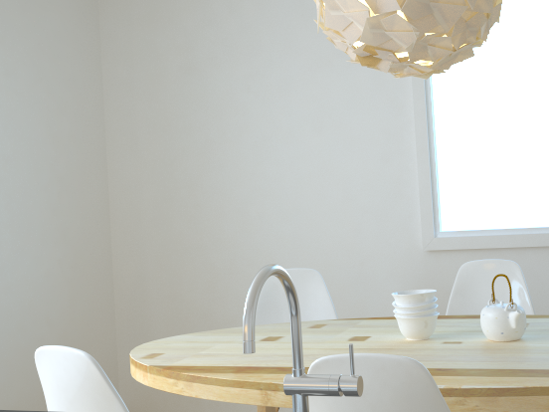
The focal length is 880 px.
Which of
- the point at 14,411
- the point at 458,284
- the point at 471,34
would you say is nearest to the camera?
the point at 14,411

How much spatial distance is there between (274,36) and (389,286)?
1495 millimetres

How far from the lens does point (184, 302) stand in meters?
5.09

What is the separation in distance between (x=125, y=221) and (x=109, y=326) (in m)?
0.62

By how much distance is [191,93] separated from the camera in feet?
16.5

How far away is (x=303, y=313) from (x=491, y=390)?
177cm

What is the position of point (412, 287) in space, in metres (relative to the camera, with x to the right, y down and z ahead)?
(0.72, 0.42, 4.57)

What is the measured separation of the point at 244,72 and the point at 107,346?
177cm

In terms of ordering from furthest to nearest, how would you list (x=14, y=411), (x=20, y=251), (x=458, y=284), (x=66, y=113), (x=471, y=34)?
(x=66, y=113), (x=20, y=251), (x=458, y=284), (x=471, y=34), (x=14, y=411)

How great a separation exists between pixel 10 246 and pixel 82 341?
79 cm

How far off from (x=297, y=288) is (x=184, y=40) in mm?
1812

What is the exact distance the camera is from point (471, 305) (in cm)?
375

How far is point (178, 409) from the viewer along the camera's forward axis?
513cm

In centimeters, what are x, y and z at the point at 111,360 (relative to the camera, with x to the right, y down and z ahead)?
(-94, 89, 522)

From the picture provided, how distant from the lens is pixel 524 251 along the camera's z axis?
14.2 feet

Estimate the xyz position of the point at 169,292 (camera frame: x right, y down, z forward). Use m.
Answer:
(-0.60, 0.49, 5.13)

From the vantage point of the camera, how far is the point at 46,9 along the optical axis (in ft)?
15.7

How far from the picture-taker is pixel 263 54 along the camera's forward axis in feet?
15.9

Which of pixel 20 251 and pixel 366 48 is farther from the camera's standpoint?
pixel 20 251

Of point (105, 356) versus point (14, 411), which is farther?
point (105, 356)

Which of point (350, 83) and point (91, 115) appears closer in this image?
point (350, 83)

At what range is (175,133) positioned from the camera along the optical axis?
5073mm

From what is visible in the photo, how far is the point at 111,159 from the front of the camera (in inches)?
207
